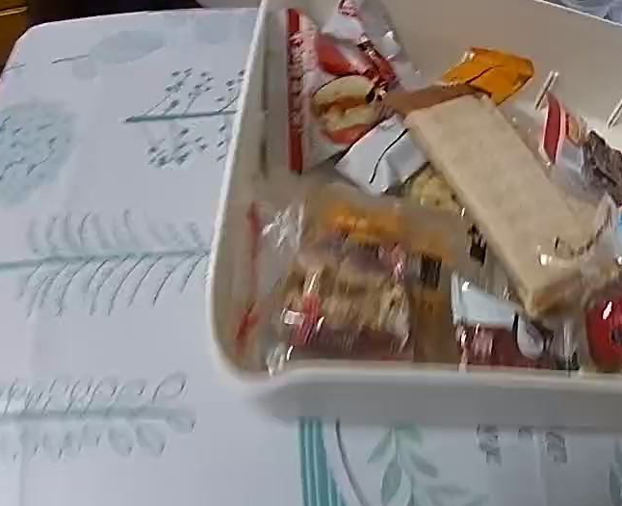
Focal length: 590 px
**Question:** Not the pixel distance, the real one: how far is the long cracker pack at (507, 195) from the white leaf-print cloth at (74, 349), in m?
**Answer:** 0.221 m

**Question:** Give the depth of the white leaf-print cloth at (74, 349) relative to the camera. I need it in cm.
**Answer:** 27.6 cm

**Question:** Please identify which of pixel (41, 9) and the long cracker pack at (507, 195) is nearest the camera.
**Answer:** the long cracker pack at (507, 195)

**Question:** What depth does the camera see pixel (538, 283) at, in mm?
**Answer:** 248 mm

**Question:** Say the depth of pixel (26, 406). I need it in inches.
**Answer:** 10.2 in

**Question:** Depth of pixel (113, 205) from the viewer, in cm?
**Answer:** 32.2 cm

